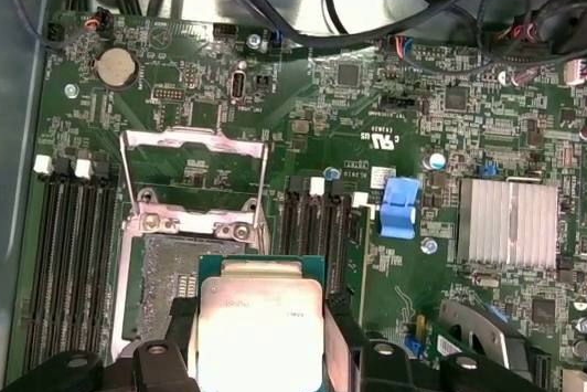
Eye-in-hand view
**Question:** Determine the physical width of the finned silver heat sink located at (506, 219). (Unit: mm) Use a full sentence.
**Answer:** The finned silver heat sink located at (506, 219) measures 46 millimeters across.

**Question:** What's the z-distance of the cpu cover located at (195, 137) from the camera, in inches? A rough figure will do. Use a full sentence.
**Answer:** The range from the camera to the cpu cover located at (195, 137) is 9 inches.

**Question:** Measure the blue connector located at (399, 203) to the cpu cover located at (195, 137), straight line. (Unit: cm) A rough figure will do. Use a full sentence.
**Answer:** Measured point to point, the blue connector located at (399, 203) and the cpu cover located at (195, 137) are 11 centimeters apart.

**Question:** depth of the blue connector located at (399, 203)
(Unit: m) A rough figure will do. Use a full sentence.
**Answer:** In camera coordinates, the blue connector located at (399, 203) has a depth of 0.22 meters.

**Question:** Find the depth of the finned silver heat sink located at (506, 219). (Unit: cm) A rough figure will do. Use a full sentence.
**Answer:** The finned silver heat sink located at (506, 219) appears at a camera distance of 22 centimeters.

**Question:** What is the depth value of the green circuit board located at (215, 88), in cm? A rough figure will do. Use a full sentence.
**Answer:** In camera coordinates, the green circuit board located at (215, 88) has a depth of 23 centimeters.

